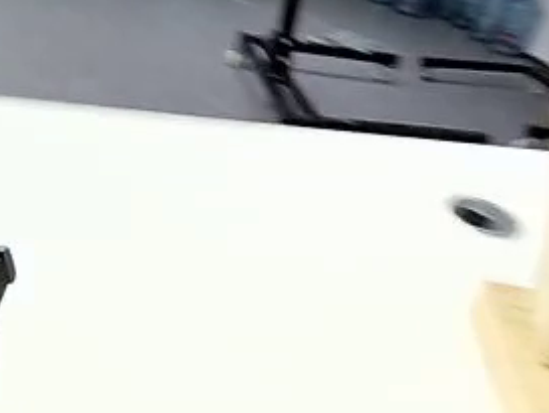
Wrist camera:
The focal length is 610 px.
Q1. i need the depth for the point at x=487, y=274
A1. Approximately 0.386 m.

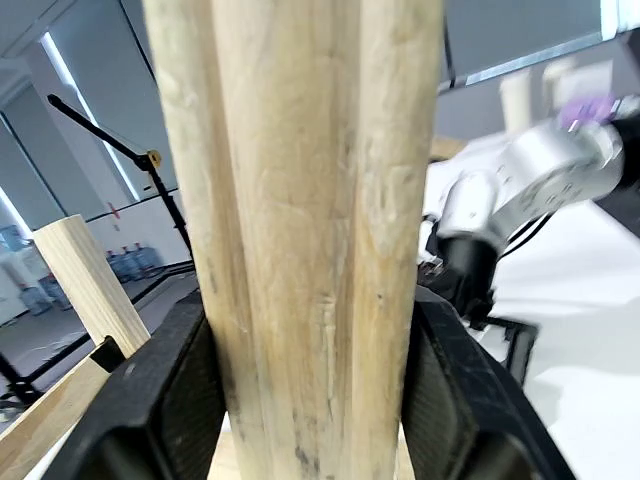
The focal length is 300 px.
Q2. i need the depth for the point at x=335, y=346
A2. Approximately 0.067 m.

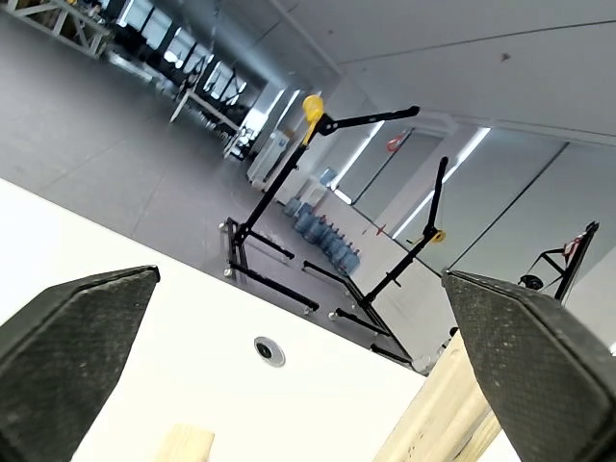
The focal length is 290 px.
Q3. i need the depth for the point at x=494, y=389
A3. Approximately 0.074 m.

